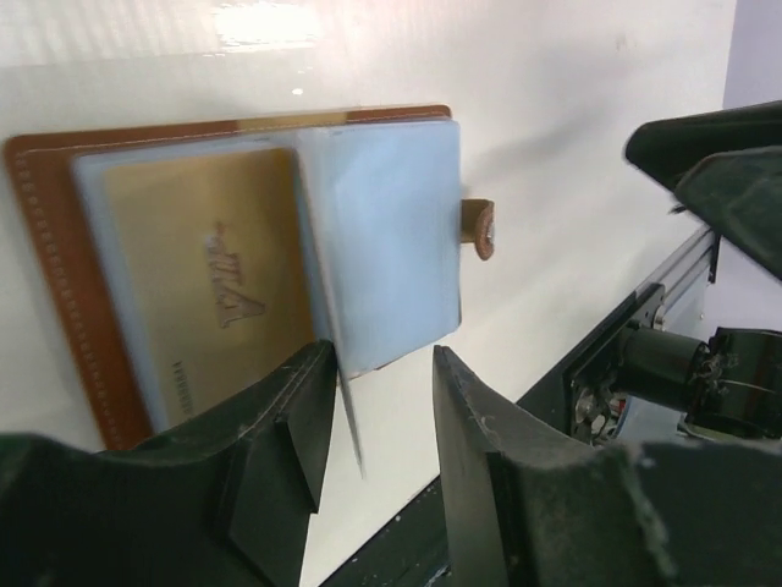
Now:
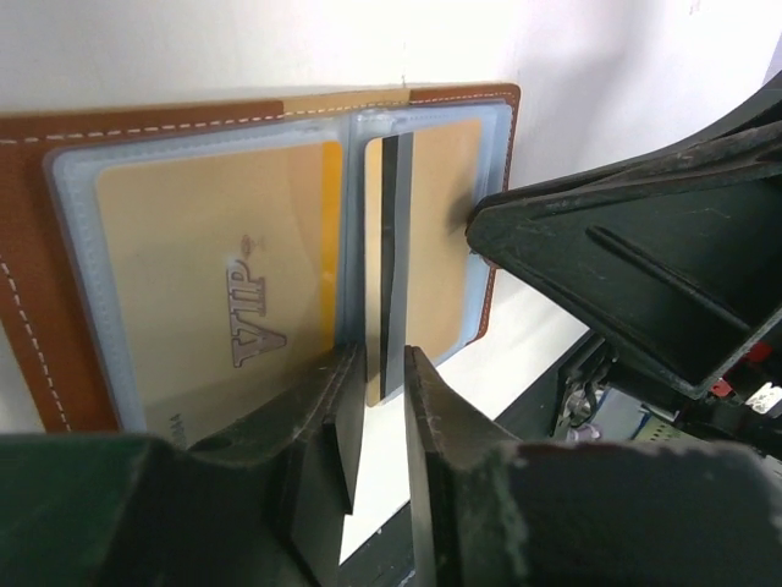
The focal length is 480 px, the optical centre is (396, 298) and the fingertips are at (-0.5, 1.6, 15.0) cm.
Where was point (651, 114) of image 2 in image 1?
[608, 127]
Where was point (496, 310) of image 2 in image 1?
[486, 304]
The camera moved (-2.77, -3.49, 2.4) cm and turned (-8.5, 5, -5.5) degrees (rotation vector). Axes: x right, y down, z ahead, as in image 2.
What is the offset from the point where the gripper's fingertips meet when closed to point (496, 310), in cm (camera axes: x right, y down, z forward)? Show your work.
Same point in image 1: (486, 304)
Lens distortion: small
With the camera's turn undone = (486, 304) rotated by (8.5, -5, 5.5) degrees = (446, 239)
Parallax in y = 239 - 310 = -71 px
Pixels from centre = 239 - 298 = -59 px
Depth = (focal length * move down - pixels from centre * move ahead) / parallax = (480 * (-3.49) - (-59) * 2.4) / (-71) = (-1675.2 - (-141.6)) / (-71) = -1533.6 / (-71) = 21.6 cm
Right of the camera = (x - centre x) * depth / focal length = (496 - 396) * 21.6 / 480 = 4.5 cm
Down from the camera = (y - centre y) * depth / focal length = (310 - 298) * 21.6 / 480 = 0.5 cm
Offset = (right, down, depth) - fingertips = (4.5, 0.5, 21.6) - (-0.5, 1.6, 15.0) = (5.0, -1.1, 6.6) cm
If I closed now, would that point be between the fingertips? no
